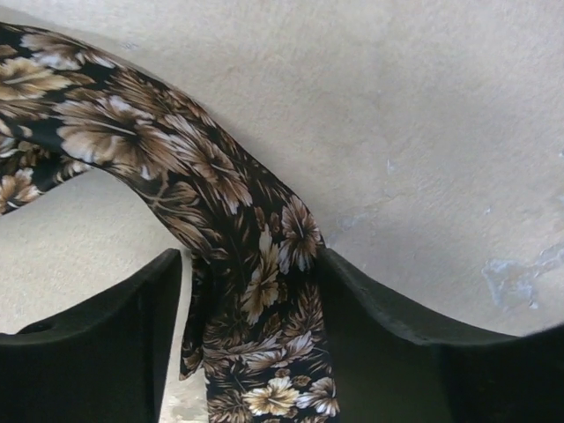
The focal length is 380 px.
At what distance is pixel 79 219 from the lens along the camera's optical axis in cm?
14.6

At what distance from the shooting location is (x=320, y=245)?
15.0 centimetres

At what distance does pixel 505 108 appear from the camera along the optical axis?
14.1 centimetres

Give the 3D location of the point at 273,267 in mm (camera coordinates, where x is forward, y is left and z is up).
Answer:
(123, 3, -18)

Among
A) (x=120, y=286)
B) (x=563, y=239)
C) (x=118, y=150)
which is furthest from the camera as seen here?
(x=563, y=239)

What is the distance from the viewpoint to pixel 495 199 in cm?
15.6

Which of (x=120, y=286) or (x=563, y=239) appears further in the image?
(x=563, y=239)

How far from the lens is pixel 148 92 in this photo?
4.13 inches

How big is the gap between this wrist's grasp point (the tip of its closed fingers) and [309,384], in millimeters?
73

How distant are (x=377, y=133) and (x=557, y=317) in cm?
12.7

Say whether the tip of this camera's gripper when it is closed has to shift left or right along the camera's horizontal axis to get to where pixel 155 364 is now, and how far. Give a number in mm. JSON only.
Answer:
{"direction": "left", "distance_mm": 22}

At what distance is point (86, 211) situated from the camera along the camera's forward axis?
14.5cm

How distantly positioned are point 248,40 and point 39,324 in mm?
102

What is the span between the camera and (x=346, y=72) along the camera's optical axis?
0.433ft

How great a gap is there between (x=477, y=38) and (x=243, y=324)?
120 mm

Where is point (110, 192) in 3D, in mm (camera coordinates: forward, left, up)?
(143, 66, 7)

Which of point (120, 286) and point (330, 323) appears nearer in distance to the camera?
point (120, 286)

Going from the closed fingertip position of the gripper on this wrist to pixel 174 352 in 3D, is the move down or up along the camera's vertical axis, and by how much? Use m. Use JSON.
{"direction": "down", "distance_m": 0.049}

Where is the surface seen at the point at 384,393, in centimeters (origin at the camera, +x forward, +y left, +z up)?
(7.5, -2.0, -3.5)

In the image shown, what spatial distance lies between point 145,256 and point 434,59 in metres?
0.130

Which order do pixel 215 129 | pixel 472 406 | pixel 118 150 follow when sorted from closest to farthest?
1. pixel 472 406
2. pixel 118 150
3. pixel 215 129

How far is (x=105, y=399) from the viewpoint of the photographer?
6.9 centimetres

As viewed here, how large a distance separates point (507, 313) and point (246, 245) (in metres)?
0.142

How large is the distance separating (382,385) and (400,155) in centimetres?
9.2

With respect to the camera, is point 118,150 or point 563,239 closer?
point 118,150

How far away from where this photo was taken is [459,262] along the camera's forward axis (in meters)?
0.167

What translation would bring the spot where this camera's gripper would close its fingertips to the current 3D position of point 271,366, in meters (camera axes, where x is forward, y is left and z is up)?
(0.012, -0.009, -0.048)
